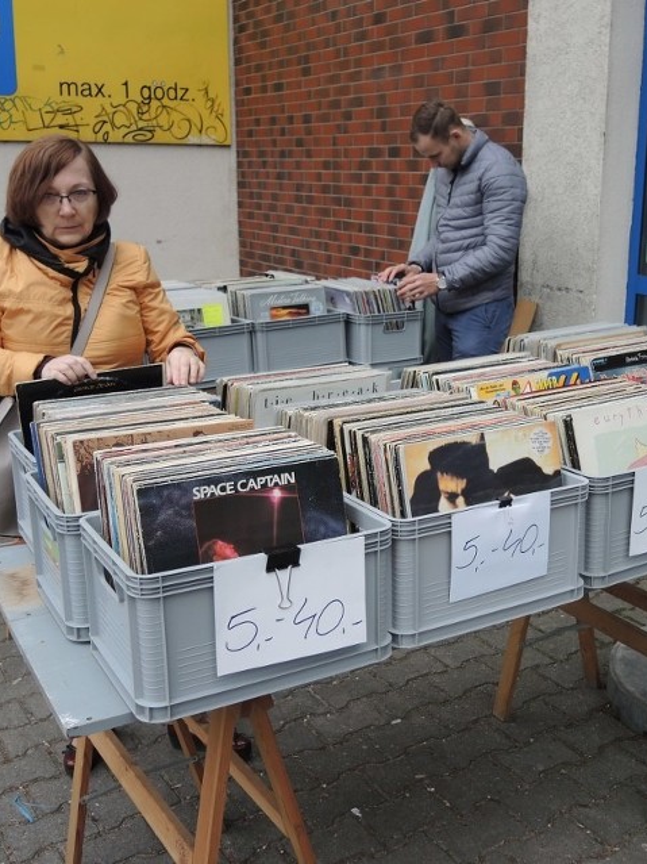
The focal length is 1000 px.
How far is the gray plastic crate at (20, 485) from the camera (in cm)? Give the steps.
Edges: (20, 430), (29, 545)
Actual size: about 27.5 cm
Apparent size = sqrt((29 - 20)^2 + (545 - 430)^2) = 115 px
Distance from the camera = focal length * actual size / apparent size = 1000 * 27.5 / 115 = 239.1 cm
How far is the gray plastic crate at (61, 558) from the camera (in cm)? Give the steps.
Edges: (28, 473), (87, 641)
Actual size: about 36.8 cm
Apparent size = sqrt((87 - 28)^2 + (641 - 473)^2) = 178 px
Distance from the camera = focal length * actual size / apparent size = 1000 * 36.8 / 178 = 206.7 cm
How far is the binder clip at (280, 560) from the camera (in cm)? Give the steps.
Edges: (266, 561), (300, 555)
Actual size: about 6.3 cm
Apparent size = sqrt((300 - 266)^2 + (561 - 555)^2) = 35 px
Distance from the camera = focal length * actual size / apparent size = 1000 * 6.3 / 35 = 180.0 cm
